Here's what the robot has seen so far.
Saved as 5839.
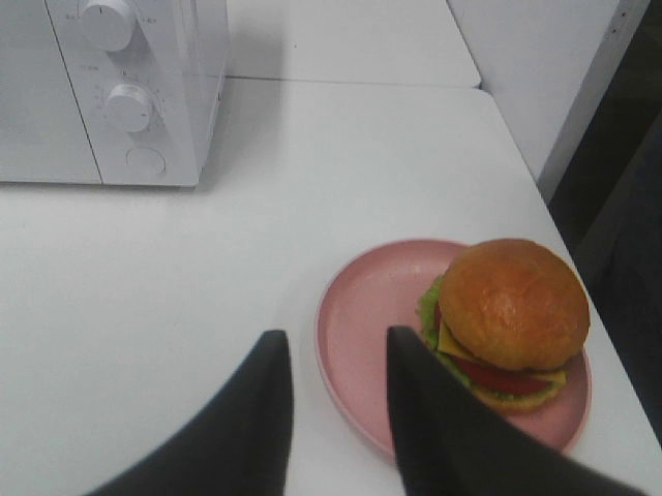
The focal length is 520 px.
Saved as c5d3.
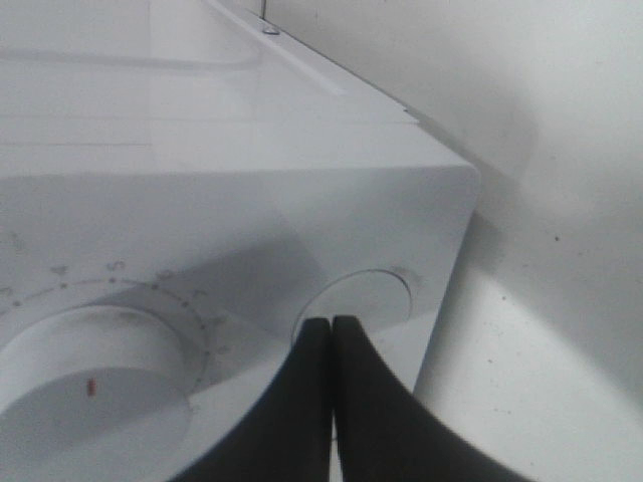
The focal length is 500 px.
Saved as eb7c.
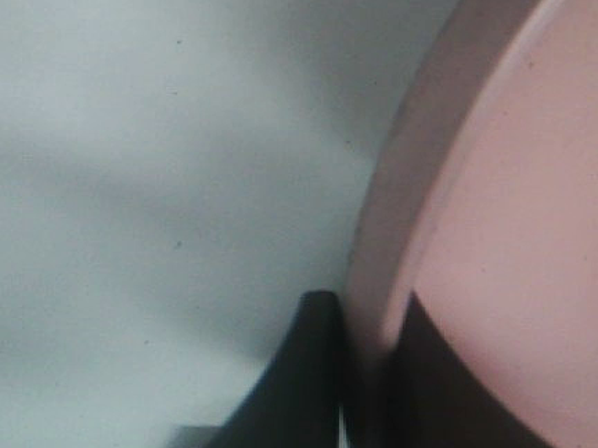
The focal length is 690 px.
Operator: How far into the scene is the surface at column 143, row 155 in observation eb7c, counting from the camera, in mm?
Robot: 228
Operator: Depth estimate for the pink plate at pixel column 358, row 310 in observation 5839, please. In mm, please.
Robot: 440
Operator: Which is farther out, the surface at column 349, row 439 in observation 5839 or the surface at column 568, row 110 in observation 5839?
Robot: surface at column 568, row 110 in observation 5839
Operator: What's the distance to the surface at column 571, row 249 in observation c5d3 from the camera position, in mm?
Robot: 129
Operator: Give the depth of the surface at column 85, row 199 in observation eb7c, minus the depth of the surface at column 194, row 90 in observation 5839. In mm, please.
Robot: -259
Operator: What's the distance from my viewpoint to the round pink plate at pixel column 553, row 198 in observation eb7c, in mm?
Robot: 137
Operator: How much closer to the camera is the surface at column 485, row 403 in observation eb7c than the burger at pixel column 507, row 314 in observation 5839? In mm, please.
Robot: 258
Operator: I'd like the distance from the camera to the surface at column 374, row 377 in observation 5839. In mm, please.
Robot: 399
